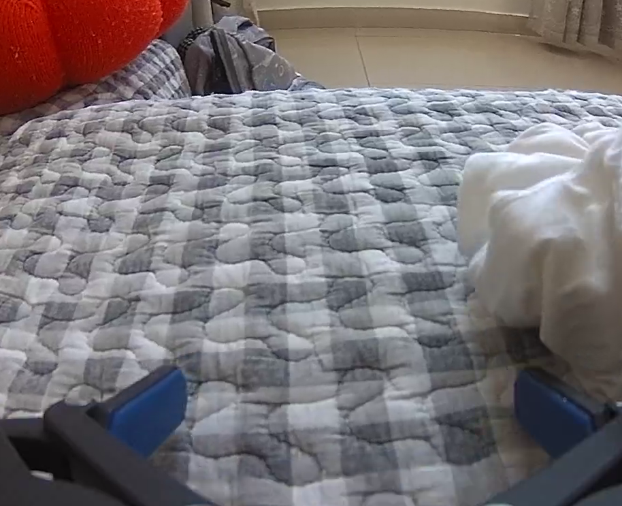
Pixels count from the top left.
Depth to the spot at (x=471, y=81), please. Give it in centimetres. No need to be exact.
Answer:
142 centimetres
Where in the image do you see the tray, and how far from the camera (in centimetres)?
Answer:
not found
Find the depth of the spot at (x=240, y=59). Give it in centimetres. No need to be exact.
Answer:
63 centimetres
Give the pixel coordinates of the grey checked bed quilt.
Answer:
(x=219, y=248)
